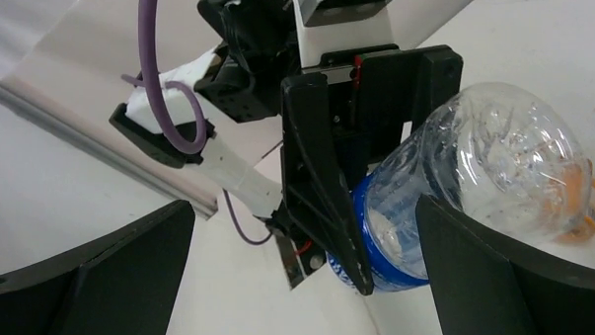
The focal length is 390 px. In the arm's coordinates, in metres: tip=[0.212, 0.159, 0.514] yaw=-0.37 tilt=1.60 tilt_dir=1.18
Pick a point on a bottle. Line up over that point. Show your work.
Bottle: pixel (494, 152)
Where the gripper would land: (391, 278)
Gap right in the picture ≈ 0.069 m
Gap up in the picture ≈ 0.010 m
Picture right, in the arm's axes = (cos(yaw), sin(yaw)) = (cos(-0.37), sin(-0.37)) = (0.932, -0.362)
Picture up, in the arm's axes = (-sin(yaw), cos(yaw)) = (0.362, 0.932)
Move = gap right × picture right + gap up × picture up = 0.069 × (0.932, -0.362) + 0.010 × (0.362, 0.932) = (0.068, -0.016) m
Goal = tip + move = (0.212, 0.159) + (0.068, -0.016) = (0.280, 0.143) m
Length of the move = √(0.068² + (-0.016)²) = 0.070 m
Already lined up (within 0.02 m)? 0.070 ≥ 0.02, so no
